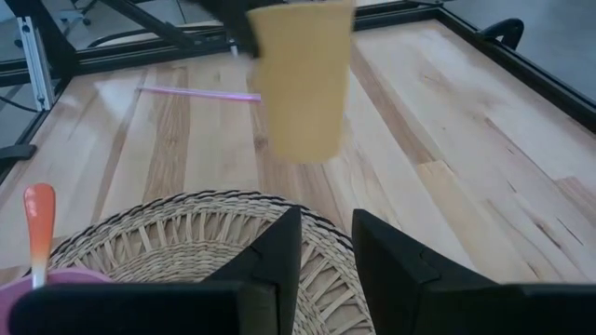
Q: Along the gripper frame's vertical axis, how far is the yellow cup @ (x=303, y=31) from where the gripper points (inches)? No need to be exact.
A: The TCP, moving up or down in the gripper's own frame to center on the yellow cup @ (x=303, y=31), needs to go 3 in up.
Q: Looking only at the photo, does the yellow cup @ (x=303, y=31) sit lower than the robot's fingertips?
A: No.
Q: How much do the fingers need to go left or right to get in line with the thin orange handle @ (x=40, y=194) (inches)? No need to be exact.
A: Roughly 7 in to the left for the thin orange handle @ (x=40, y=194).
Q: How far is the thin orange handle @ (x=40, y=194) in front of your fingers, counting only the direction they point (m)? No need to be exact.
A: Looks like 0.09 m.
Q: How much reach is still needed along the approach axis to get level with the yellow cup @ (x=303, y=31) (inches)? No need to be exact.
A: About 4 in, forward only.
